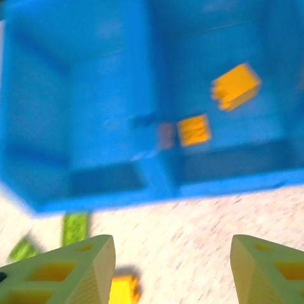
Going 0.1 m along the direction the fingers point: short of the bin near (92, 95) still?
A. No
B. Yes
B. Yes
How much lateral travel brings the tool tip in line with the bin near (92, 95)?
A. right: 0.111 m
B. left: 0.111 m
B. left: 0.111 m
